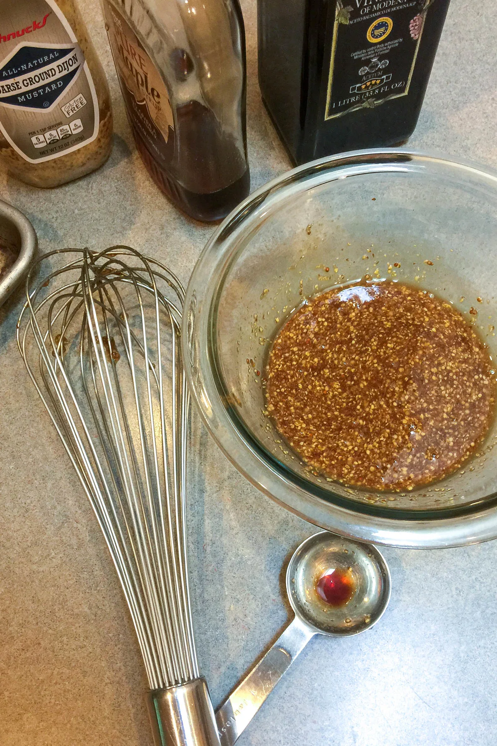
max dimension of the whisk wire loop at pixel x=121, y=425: 18.5 centimeters.
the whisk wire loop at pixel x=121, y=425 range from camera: 29.5 centimeters.
